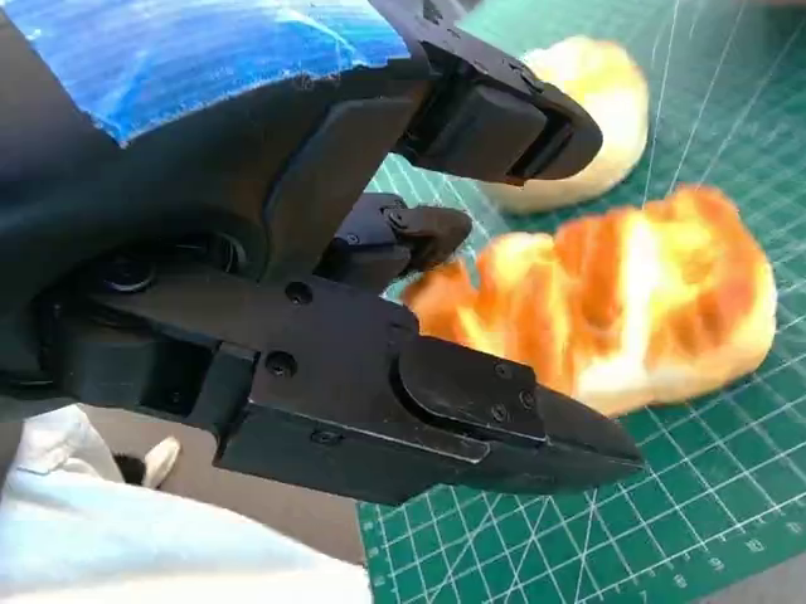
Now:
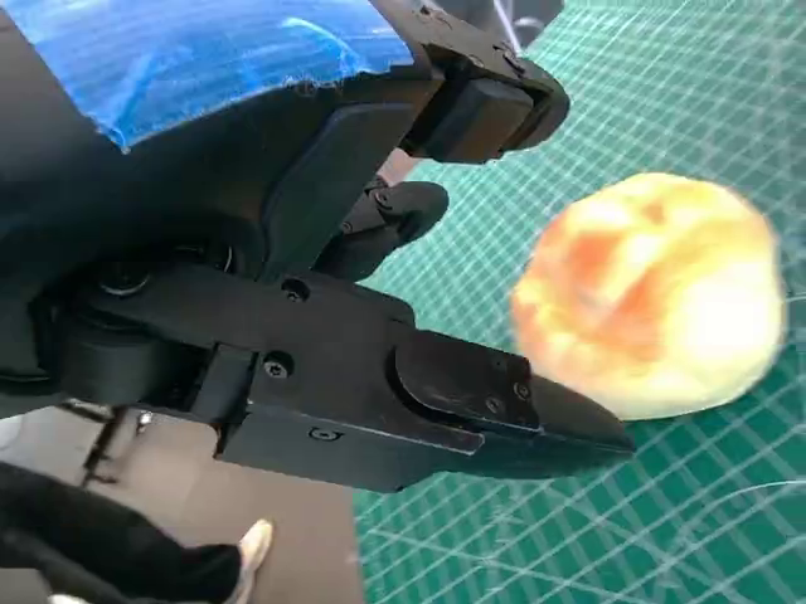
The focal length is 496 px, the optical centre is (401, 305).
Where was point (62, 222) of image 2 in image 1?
on the gripper
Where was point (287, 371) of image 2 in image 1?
on the gripper
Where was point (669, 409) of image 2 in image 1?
[564, 186]
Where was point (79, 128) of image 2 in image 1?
on the gripper
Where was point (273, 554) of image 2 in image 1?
[175, 467]
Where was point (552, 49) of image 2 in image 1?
out of view
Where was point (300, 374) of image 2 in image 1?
on the gripper
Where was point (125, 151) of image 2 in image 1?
on the gripper
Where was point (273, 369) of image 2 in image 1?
on the gripper
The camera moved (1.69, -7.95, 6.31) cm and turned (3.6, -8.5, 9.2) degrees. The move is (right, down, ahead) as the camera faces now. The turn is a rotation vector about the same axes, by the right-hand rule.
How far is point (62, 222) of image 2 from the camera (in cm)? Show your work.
In image 1: it moves with the camera, so can't triangulate
Depth ~ 5.2 cm
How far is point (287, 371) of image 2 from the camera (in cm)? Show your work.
In image 1: it moves with the camera, so can't triangulate
Depth ~ 6.7 cm
